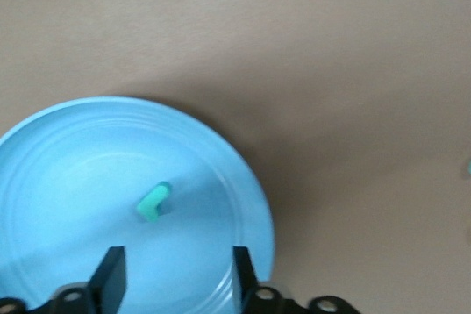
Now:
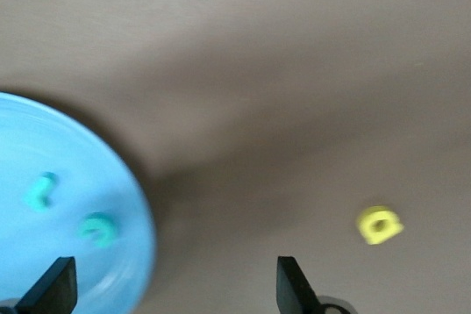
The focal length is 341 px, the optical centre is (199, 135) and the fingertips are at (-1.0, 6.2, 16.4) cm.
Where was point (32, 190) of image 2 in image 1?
[146, 199]
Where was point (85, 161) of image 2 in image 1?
[201, 168]
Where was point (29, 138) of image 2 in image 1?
[146, 145]
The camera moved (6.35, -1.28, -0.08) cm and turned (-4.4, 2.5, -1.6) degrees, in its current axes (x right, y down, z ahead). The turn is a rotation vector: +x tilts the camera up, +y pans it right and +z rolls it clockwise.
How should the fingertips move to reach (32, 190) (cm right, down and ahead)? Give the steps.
In image 1: (146, 199)
Lens distortion: small
With the camera's turn undone = (146, 199) rotated by (4.4, -2.5, 1.6) degrees = (130, 171)
Parallax in x = 130 - 32 = 98 px
Pixels from centre = 130 - 199 = -69 px
Depth = (focal length * move right - pixels from centre * move ahead) / parallax = (341 * 6.35 - (-69) * (-0.08)) / 98 = (2165.35 - 5.52) / 98 = 2159.83 / 98 = 22.0 cm
Right of the camera = (x - centre x) * depth / focal length = (32 - 199) * 22.0 / 341 = -10.8 cm
Down from the camera = (y - centre y) * depth / focal length = (190 - 135) * 22.0 / 341 = 3.5 cm
Offset = (right, down, depth) - fingertips = (-10.8, 3.5, 22.0) - (-1.0, 6.2, 16.4) = (-9.8, -2.7, 5.6) cm
Would the fingertips close on that exact spot? no
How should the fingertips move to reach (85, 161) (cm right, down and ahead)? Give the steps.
In image 1: (201, 168)
Lens distortion: small
With the camera's turn undone = (201, 168) rotated by (4.4, -2.5, 1.6) degrees = (186, 142)
Parallax in x = 186 - 85 = 101 px
Pixels from centre = 186 - 199 = -13 px
Depth = (focal length * move right - pixels from centre * move ahead) / parallax = (341 * 6.35 - (-13) * (-0.08)) / 101 = (2165.35 - 1.04) / 101 = 2164.31 / 101 = 21.4 cm
Right of the camera = (x - centre x) * depth / focal length = (85 - 199) * 21.4 / 341 = -7.2 cm
Down from the camera = (y - centre y) * depth / focal length = (161 - 135) * 21.4 / 341 = 1.6 cm
Offset = (right, down, depth) - fingertips = (-7.2, 1.6, 21.4) - (-1.0, 6.2, 16.4) = (-6.2, -4.6, 5.0) cm
Would the fingertips close on that exact spot? no
